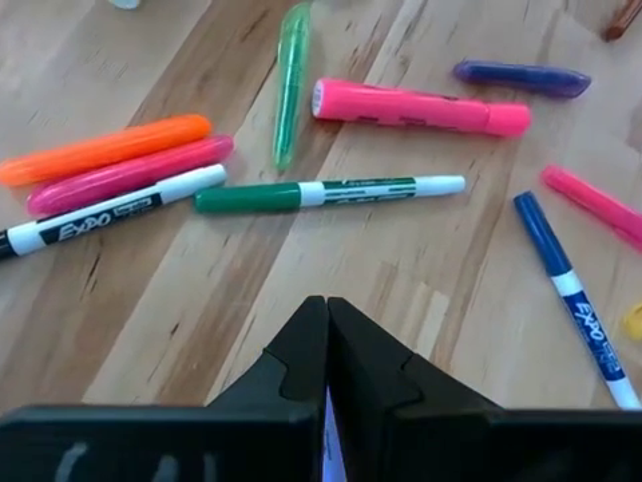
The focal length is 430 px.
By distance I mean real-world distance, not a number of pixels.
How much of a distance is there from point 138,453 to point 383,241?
18.9 centimetres

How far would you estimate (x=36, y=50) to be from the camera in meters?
0.185

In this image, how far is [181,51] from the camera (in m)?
0.206

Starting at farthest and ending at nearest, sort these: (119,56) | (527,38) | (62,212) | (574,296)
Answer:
(527,38) > (574,296) > (119,56) > (62,212)

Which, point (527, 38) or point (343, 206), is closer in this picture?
point (343, 206)

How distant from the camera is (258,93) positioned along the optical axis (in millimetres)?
214

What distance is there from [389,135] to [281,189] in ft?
0.233

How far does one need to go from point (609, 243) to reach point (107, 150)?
272mm

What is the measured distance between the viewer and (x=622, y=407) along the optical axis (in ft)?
0.769

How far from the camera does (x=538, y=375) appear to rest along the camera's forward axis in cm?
22.8

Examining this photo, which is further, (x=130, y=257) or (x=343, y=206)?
(x=343, y=206)

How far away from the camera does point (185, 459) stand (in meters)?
0.035

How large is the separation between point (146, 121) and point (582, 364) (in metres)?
0.254

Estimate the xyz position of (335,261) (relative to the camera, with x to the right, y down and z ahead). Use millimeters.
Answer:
(6, 10, 208)

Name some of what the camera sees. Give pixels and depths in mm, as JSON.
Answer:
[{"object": "green marker", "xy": [328, 192], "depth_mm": 203}]

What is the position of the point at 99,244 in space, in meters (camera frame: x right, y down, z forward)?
(-0.094, 0.001, 0.177)

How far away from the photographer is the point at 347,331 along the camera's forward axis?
3.37 inches

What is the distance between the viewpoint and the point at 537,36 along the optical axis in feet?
0.911
